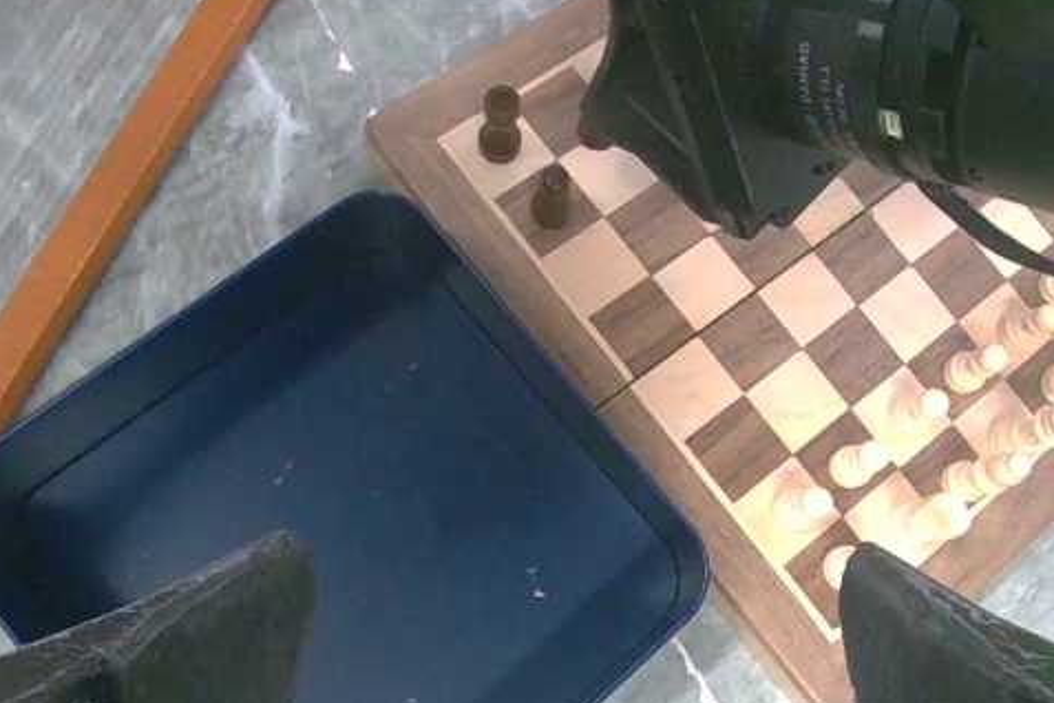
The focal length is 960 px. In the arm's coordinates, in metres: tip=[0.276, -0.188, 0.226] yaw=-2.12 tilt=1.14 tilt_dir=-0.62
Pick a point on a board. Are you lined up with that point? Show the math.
Board: pixel (741, 345)
Where the gripper would land if lowered vertically: (505, 626)
Error right in the image: about 0.085 m
Error up in the image: about 0.107 m
Image right, in the arm's axes = (cos(yaw), sin(yaw)) = (cos(-2.12), sin(-2.12)) = (-0.522, -0.853)
Image up, in the arm's axes = (-sin(yaw), cos(yaw)) = (0.853, -0.522)
Move = error right * image right + error up * image up = 0.085 * (-0.522, -0.853) + 0.107 * (0.853, -0.522) = (0.047, -0.128) m
Target = tip + move = (0.276, -0.188) + (0.047, -0.128) = (0.323, -0.316) m
Distance to move = sqrt(0.047^2 + (-0.128)^2) = 0.136 m
Lined up (within 0.02 m)? 0.136 >= 0.02, so no
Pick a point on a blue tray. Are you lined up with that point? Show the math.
Blue tray: pixel (343, 410)
Where the gripper would land if lowered vertically: (505, 626)
Error right in the image: about -0.065 m
Error up in the image: about 0.080 m
Image right, in the arm's axes = (cos(yaw), sin(yaw)) = (cos(-2.12), sin(-2.12)) = (-0.522, -0.853)
Image up, in the arm's axes = (-sin(yaw), cos(yaw)) = (0.853, -0.522)
Move = error right * image right + error up * image up = -0.065 * (-0.522, -0.853) + 0.080 * (0.853, -0.522) = (0.102, 0.014) m
Target = tip + move = (0.276, -0.188) + (0.102, 0.014) = (0.378, -0.174) m
Distance to move = sqrt(0.102^2 + 0.014^2) = 0.103 m
Lined up (within 0.02 m)? 0.103 >= 0.02, so no
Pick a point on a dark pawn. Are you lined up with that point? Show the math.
Dark pawn: pixel (500, 135)
Where the gripper would land if lowered vertically: (505, 626)
Error right in the image: about -0.011 m
Error up in the image: about 0.179 m
Image right, in the arm's axes = (cos(yaw), sin(yaw)) = (cos(-2.12), sin(-2.12)) = (-0.522, -0.853)
Image up, in the arm's axes = (-sin(yaw), cos(yaw)) = (0.853, -0.522)
Move = error right * image right + error up * image up = -0.011 * (-0.522, -0.853) + 0.179 * (0.853, -0.522) = (0.158, -0.084) m
Target = tip + move = (0.276, -0.188) + (0.158, -0.084) = (0.434, -0.272) m
Distance to move = sqrt(0.158^2 + (-0.084)^2) = 0.179 m
Lined up (within 0.02 m)? 0.179 >= 0.02, so no
